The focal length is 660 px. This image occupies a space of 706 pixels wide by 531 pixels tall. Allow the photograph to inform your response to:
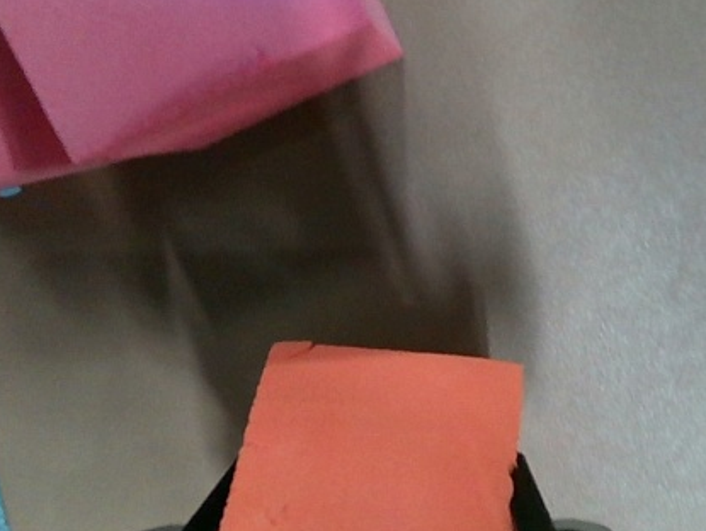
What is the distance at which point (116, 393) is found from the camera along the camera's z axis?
0.661ft

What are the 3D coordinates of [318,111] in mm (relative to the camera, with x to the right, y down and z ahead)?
(-9, -40, 173)

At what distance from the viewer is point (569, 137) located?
16.4 cm

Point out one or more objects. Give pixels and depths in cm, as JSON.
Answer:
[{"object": "orange block", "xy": [371, 484], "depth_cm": 12.7}]

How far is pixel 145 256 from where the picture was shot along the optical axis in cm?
19.0

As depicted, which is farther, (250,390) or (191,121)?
(250,390)

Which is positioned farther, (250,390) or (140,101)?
(250,390)

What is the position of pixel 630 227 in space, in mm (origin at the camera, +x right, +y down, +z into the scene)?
(73, -10, 167)

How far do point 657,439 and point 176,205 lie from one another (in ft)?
0.49

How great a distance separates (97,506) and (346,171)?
0.423ft

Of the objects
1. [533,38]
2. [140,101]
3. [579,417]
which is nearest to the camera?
[140,101]

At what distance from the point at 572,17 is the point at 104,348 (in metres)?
0.16

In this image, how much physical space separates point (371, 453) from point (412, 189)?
0.235ft

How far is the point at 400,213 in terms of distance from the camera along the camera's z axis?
0.18 metres

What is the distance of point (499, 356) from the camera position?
0.18 m

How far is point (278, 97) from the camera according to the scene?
0.15m

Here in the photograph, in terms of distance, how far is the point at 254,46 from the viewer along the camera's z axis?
112 mm

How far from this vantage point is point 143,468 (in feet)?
0.68
